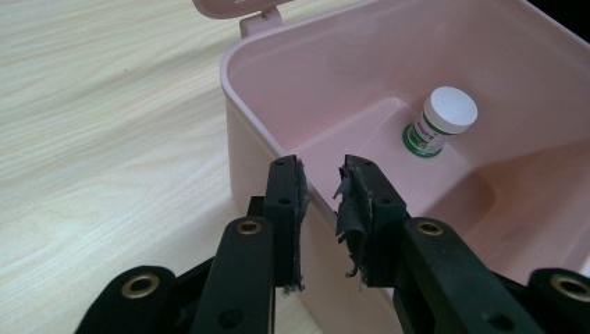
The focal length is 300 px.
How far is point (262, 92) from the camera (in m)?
0.176
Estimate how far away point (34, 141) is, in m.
0.227
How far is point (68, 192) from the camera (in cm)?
21.3
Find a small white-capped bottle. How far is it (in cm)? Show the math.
Position in the image: (447, 116)
Edge pixels: (410, 149), (465, 94)
Span in the image = √((465 − 410)² + (149 − 94)²) = 78 px
Physical span ≈ 6.4 cm
Depth = focal length × physical span ÷ span in the image = 300 × 6.4 ÷ 78 = 24.6 cm
